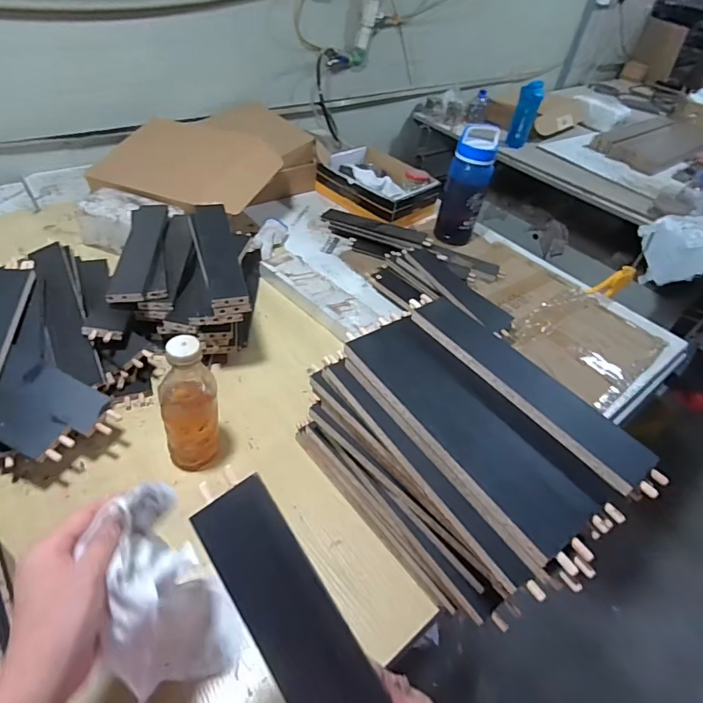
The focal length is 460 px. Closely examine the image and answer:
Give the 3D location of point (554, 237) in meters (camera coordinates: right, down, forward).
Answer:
(0.942, -0.537, 2.123)

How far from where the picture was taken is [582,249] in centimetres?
207.6

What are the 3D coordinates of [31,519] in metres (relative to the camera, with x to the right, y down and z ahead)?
(-0.398, 0.206, 0.585)

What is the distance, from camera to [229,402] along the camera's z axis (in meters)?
0.743

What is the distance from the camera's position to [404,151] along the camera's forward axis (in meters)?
2.044

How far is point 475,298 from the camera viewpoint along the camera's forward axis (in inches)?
37.25

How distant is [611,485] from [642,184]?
1.598 m

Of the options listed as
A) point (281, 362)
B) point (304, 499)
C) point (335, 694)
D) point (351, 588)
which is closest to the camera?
point (335, 694)

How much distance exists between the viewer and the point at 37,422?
0.589m

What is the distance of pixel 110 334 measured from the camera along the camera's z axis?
0.672 meters

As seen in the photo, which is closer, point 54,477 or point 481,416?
point 481,416

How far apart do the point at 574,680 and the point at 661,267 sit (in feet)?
4.014

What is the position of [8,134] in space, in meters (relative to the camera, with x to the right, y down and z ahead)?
(-0.896, -0.571, 1.141)

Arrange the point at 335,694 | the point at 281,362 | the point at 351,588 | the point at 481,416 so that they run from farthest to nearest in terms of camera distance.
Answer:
the point at 281,362, the point at 351,588, the point at 481,416, the point at 335,694

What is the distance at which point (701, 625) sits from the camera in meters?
1.535

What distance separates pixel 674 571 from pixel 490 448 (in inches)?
64.13

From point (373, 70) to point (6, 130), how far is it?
1.178 metres

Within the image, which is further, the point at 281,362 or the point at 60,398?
the point at 281,362

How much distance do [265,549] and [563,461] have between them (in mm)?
296

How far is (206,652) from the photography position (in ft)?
1.661

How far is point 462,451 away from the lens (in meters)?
0.456

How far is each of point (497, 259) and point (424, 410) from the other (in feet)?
2.628

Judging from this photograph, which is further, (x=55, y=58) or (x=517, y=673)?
(x=517, y=673)
